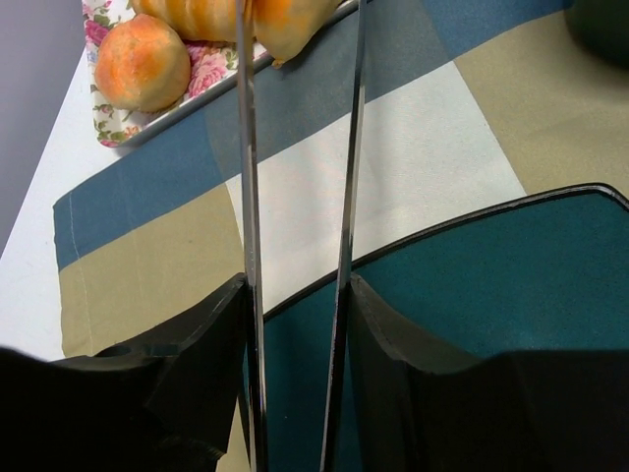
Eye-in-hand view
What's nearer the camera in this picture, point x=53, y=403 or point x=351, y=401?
point x=53, y=403
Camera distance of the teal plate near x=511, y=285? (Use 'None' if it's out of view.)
roughly 141 millimetres
